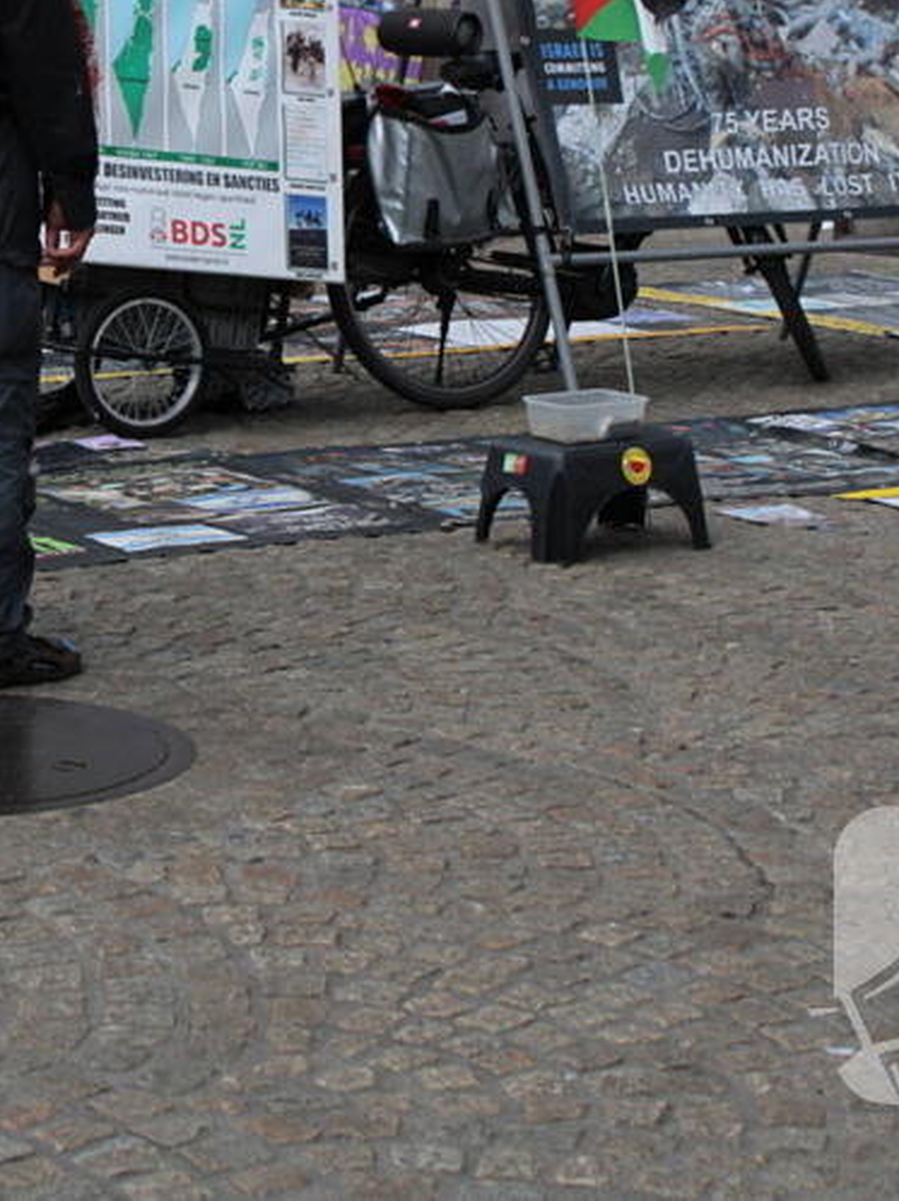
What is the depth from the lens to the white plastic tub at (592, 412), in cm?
695.3
